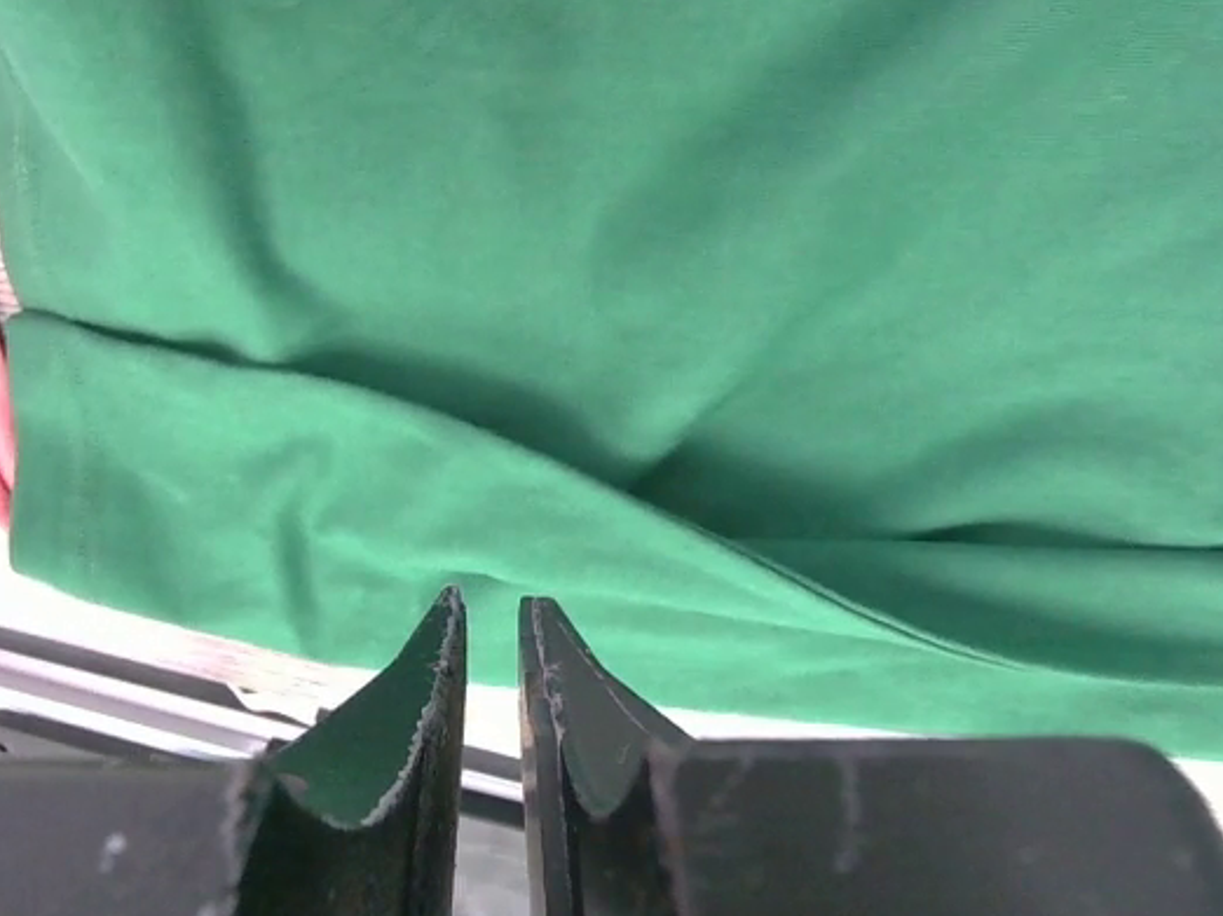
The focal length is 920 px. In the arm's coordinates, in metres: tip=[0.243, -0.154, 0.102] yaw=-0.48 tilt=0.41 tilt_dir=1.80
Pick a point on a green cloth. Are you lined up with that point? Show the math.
Green cloth: pixel (767, 301)
Going straight down, the gripper lands at: (596, 393)
Error right in the image: about 0.036 m
Error up in the image: about 0.028 m
Image right, in the arm's axes = (cos(yaw), sin(yaw)) = (cos(-0.48), sin(-0.48)) = (0.887, -0.462)
Image up, in the arm's axes = (-sin(yaw), cos(yaw)) = (0.462, 0.887)
Move = error right * image right + error up * image up = 0.036 * (0.887, -0.462) + 0.028 * (0.462, 0.887) = (0.045, 0.008) m
New position = tip + move = (0.243, -0.154) + (0.045, 0.008) = (0.288, -0.146) m
Distance to move = sqrt(0.045^2 + 0.008^2) = 0.046 m
Lined up (within 0.02 m)? 0.046 >= 0.02, so no
